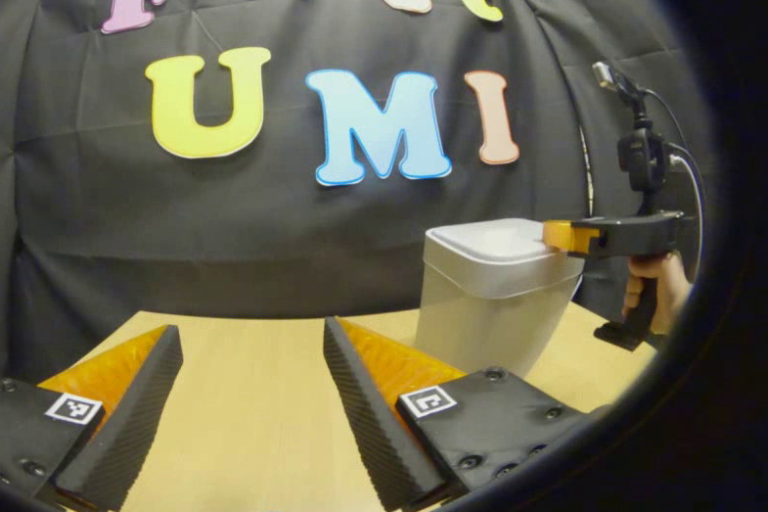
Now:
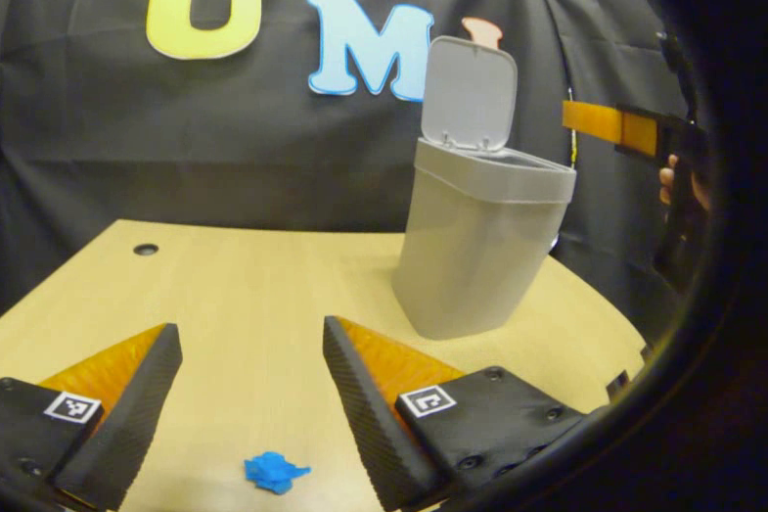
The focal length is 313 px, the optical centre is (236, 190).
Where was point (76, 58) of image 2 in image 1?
[88, 154]
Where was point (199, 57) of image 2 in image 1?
[206, 156]
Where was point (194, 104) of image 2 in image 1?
[205, 202]
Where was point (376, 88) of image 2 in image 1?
[384, 172]
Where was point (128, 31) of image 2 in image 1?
[135, 128]
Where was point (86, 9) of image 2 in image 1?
[93, 103]
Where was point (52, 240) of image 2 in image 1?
[77, 326]
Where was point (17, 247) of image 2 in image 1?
[42, 327]
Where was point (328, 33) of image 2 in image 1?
[331, 120]
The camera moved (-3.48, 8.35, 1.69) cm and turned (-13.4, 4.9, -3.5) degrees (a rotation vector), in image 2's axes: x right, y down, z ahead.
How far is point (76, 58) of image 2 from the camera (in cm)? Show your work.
In image 1: (88, 154)
Lens distortion: too large to triangulate
Depth by eye ≈ 68.4 cm
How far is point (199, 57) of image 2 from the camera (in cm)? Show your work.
In image 1: (206, 156)
Lens distortion: too large to triangulate
Depth by eye ≈ 67.4 cm
